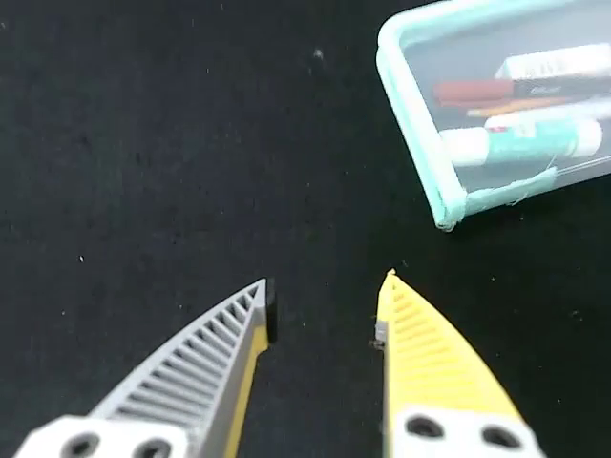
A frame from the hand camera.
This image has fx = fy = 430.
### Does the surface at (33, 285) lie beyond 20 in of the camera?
No

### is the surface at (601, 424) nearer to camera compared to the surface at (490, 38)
Yes

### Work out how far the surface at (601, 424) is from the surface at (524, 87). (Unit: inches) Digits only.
6.8

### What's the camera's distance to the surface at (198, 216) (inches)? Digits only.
8.9

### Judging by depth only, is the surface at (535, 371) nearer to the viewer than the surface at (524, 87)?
Yes

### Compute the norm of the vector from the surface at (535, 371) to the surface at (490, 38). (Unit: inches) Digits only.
7.1

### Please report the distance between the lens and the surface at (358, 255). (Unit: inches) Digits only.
8.8

